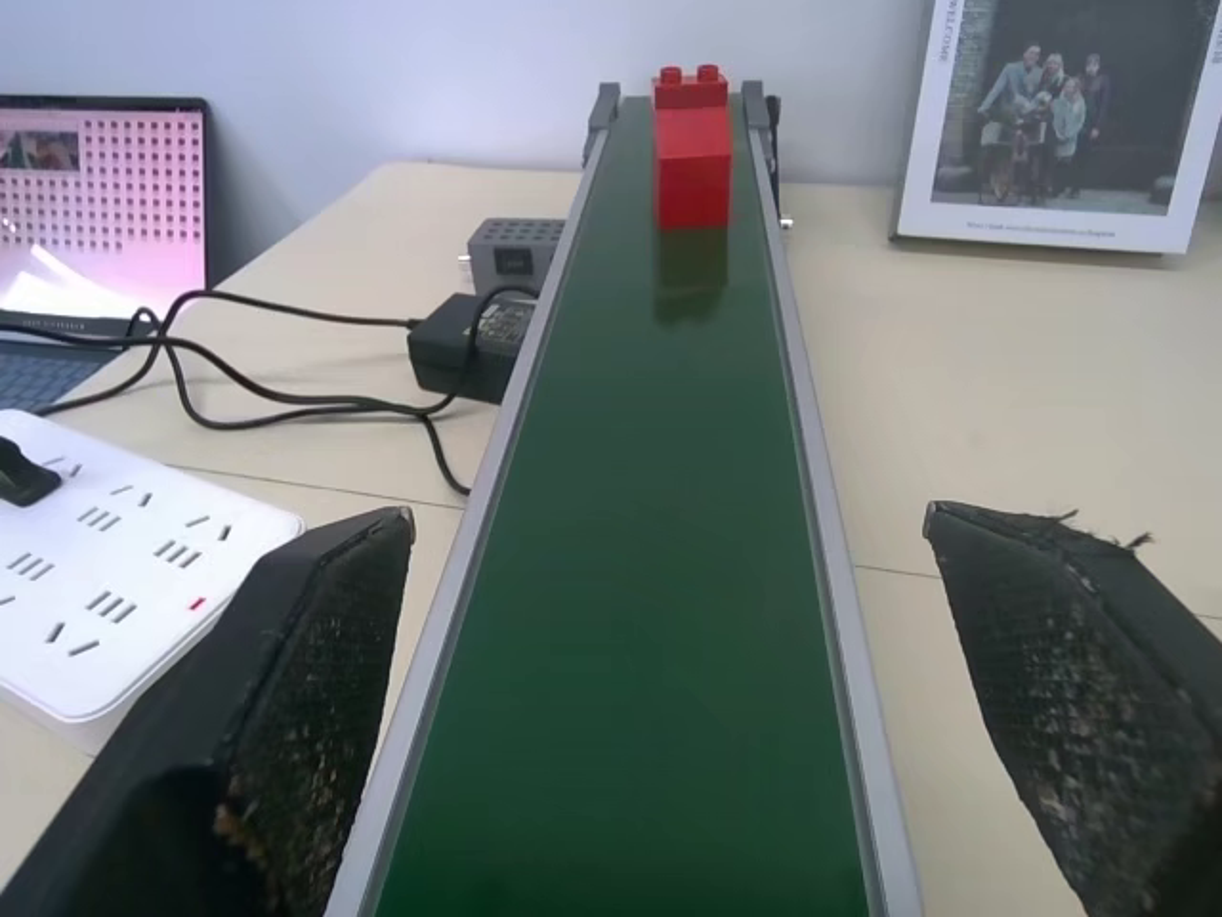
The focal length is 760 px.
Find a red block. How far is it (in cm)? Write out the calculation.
Location: (694, 142)
Endpoints: (655, 147), (732, 147)
Size in the image = 732 - 655 = 77 px
Real size ~ 3.3 cm
Distance from the camera = focal length * real size / size in the image = 760 * 3.3 / 77 = 32.6 cm
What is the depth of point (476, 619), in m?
0.163
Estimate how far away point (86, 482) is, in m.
0.301
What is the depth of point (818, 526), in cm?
18.5
